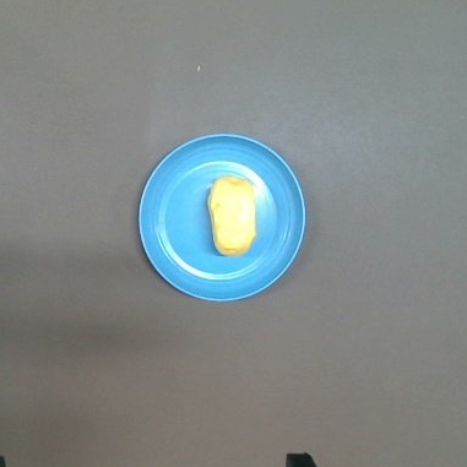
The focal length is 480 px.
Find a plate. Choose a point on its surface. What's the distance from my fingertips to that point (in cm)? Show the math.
Where the fingertips would meet: pixel (146, 462), depth ≈ 16.4 cm
Plate: pixel (177, 233), depth ≈ 58.2 cm
Ahead = object depth - fingertip depth = 58.2 - 16.4 = 41.8 cm
Right of the fingertips ≈ 1.0 cm
Down from the fingertips ≈ -12.9 cm
Straight-line distance = √(ahead² + right² + down²) = √(41.8² + 1.0² + (-12.9)²) = 43.8 cm
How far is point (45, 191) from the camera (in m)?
0.58
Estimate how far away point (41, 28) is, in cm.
54.9
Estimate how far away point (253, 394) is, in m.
0.62
